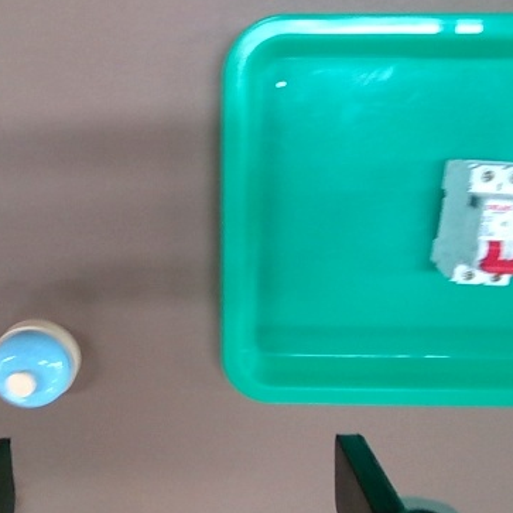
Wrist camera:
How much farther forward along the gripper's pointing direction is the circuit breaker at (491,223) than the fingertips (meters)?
0.160
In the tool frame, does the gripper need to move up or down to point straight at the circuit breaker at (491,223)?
up
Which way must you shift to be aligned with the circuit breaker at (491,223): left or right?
right
